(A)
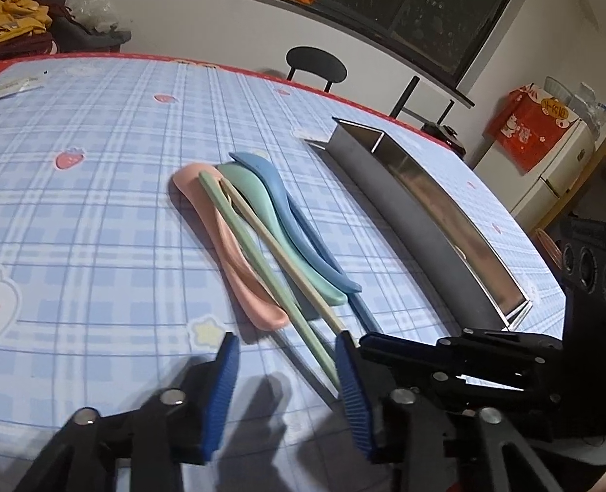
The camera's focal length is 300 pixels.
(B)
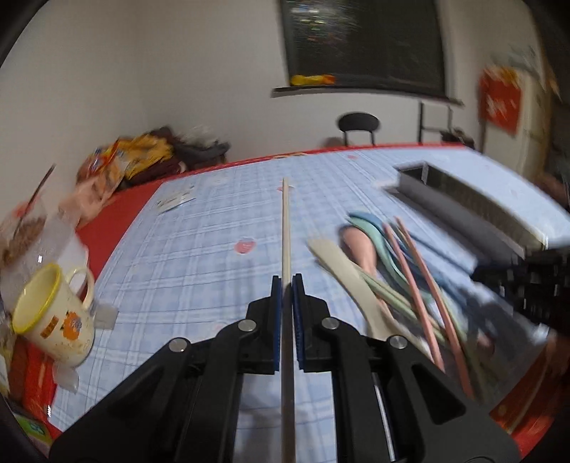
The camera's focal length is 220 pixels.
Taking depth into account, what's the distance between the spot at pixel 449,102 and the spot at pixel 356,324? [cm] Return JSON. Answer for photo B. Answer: {"estimate_cm": 195.2}
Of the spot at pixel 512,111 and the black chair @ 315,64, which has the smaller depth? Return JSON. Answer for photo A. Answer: {"estimate": "black chair @ 315,64"}
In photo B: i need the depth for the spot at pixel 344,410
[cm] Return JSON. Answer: {"estimate_cm": 4.0}
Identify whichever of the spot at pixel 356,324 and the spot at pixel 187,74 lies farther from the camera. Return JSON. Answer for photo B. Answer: {"estimate": "spot at pixel 187,74"}
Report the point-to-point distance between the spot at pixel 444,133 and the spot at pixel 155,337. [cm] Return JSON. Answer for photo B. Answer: {"estimate_cm": 170.2}
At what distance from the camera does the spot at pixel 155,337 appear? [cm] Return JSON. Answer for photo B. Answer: {"estimate_cm": 16.6}
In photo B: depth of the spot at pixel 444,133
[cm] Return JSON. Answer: {"estimate_cm": 109.7}
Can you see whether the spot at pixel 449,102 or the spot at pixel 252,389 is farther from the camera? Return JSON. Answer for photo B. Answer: {"estimate": "spot at pixel 449,102"}
